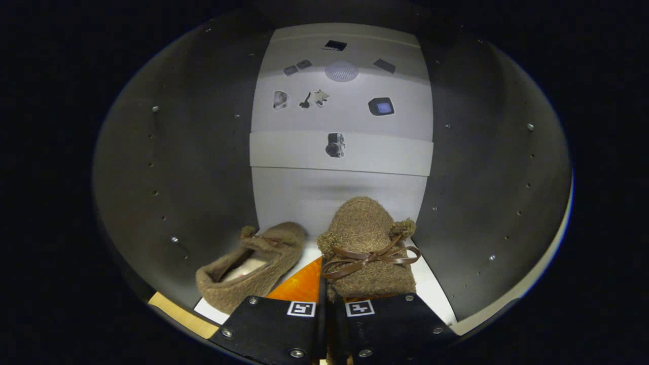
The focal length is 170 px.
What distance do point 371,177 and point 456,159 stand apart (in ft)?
0.480

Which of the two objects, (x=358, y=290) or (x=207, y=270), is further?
(x=207, y=270)

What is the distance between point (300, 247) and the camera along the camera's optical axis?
0.798 feet

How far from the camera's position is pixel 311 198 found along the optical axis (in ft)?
0.978

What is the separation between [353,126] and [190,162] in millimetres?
250

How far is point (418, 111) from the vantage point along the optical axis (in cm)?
23.7

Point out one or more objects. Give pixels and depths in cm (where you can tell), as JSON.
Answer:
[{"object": "cabinet floor", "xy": [431, 291], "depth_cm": 16.3}, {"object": "fuzzy brown shoe", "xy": [367, 243]}, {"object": "shoe cabinet", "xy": [167, 167]}, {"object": "pale back panel", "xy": [339, 152], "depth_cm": 27.1}]

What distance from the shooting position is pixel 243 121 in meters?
0.243

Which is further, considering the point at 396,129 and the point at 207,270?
the point at 396,129

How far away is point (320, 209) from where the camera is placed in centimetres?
30.3

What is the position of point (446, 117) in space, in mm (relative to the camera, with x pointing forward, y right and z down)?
(191, 189, -132)

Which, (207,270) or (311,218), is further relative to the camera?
(311,218)

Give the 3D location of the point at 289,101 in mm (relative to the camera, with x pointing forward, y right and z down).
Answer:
(254, -71, -181)

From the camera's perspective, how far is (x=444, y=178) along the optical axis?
0.218m

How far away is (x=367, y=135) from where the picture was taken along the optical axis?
0.854 ft

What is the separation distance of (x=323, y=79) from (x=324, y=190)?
23.6cm

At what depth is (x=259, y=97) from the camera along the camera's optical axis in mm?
252

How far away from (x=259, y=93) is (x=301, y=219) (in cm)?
29.8
